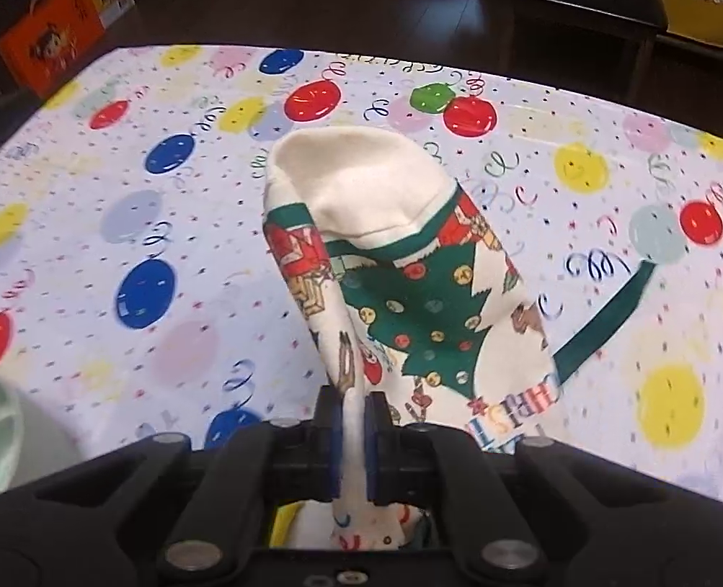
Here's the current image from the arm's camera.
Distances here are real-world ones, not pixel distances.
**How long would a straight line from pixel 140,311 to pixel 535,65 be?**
158 centimetres.

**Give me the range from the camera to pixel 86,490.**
7 centimetres.

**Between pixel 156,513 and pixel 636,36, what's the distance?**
138 centimetres.

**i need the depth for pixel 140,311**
32 centimetres.

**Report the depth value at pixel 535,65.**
154 centimetres.

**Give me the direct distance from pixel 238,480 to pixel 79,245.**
34 centimetres.

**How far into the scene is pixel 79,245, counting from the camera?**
36 centimetres.

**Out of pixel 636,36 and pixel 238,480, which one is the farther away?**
Pixel 636,36.

